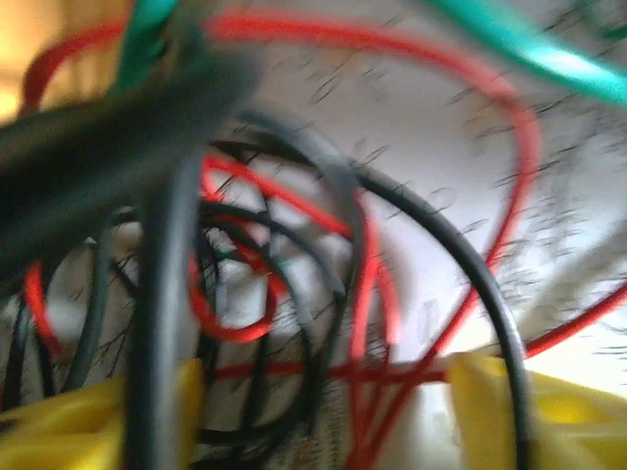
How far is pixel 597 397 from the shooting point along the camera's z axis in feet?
0.223

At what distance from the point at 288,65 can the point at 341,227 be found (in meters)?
0.056

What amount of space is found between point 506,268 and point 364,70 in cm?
7.1

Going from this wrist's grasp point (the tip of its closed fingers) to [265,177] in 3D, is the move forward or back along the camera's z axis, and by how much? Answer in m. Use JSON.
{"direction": "forward", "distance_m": 0.022}

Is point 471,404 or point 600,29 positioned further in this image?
point 600,29

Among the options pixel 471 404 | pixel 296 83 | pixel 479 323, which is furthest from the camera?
pixel 296 83

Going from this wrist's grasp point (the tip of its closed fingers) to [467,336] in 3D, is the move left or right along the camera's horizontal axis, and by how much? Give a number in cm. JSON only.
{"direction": "right", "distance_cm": 3.8}

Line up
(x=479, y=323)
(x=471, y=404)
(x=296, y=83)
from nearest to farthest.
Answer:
(x=471, y=404)
(x=479, y=323)
(x=296, y=83)

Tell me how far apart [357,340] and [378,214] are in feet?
0.115

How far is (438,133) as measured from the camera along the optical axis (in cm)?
10.9

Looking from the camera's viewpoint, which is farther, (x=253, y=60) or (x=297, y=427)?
(x=253, y=60)

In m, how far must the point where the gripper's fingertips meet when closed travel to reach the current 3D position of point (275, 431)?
0.024

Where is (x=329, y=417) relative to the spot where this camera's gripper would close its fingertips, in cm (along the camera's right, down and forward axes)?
(0.2, 1.4, 0.8)

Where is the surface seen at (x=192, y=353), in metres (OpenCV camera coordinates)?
(-0.036, 0.034, 0.110)

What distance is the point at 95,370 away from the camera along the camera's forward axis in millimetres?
115

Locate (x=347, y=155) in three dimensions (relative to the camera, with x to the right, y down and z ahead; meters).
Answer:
(0.009, -0.024, 0.113)

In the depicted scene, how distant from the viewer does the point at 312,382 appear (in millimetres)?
103

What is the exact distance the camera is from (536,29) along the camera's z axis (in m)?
0.109

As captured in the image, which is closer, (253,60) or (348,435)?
(348,435)

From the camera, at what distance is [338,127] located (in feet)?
0.376

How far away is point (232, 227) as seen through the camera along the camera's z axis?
0.365 feet

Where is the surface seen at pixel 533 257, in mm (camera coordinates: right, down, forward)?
(57, 6, 99)

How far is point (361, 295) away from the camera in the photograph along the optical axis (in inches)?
4.06

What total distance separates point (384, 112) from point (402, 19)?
0.031 metres

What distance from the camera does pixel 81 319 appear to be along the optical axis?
0.391 ft

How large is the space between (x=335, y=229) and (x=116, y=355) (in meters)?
0.077

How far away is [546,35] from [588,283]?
0.070m
